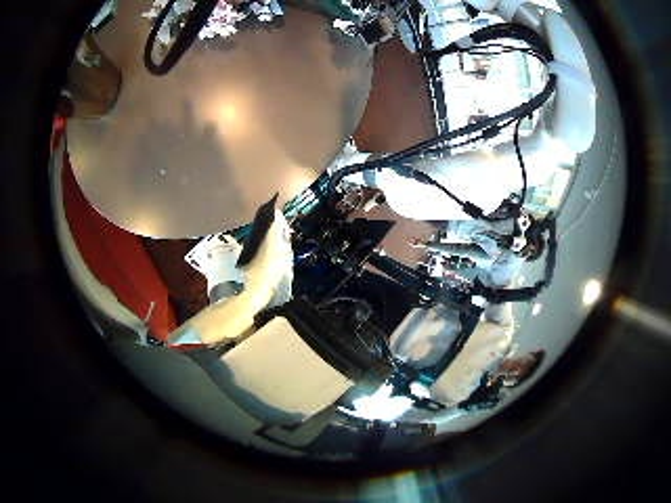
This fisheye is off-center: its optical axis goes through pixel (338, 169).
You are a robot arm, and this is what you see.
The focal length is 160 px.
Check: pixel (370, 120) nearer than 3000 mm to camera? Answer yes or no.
yes

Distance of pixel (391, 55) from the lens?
1689 mm

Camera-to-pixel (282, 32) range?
258 mm

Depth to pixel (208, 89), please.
205 mm

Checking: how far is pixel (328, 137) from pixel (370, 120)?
1334 mm

